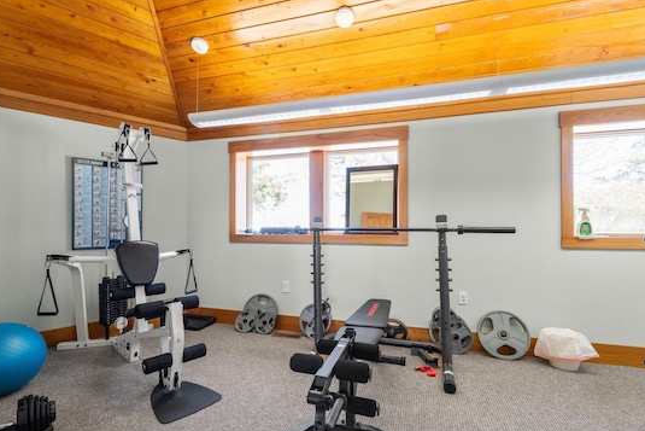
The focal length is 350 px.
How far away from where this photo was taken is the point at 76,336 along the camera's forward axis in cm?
339

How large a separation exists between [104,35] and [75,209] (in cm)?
162

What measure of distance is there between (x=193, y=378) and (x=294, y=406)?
2.91 ft

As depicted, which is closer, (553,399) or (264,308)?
(553,399)

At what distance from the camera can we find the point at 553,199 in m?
3.11

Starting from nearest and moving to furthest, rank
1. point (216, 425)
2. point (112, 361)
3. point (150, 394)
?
point (216, 425) → point (150, 394) → point (112, 361)

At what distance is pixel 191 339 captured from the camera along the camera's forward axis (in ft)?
11.5

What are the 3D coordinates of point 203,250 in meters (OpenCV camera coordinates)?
(-1.44, 0.42, 4.23)

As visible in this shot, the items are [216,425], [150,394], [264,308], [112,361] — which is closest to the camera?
[216,425]

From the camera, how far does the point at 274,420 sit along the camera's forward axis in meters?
2.05

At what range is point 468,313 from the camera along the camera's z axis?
10.8 ft

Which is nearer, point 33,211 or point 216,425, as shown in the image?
point 216,425

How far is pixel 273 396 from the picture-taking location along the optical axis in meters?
2.35

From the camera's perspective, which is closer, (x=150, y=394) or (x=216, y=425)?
(x=216, y=425)

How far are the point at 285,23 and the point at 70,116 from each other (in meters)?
2.25

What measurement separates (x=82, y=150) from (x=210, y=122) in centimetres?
135

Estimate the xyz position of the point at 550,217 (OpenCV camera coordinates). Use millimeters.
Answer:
(2006, 22, 3120)

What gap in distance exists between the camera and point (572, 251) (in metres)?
3.07

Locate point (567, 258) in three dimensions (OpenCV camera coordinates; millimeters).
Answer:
(2123, 378, 3074)

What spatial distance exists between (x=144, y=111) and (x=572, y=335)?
4.65m

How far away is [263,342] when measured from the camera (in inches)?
137

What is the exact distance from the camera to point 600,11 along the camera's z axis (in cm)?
260

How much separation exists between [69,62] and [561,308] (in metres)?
4.86
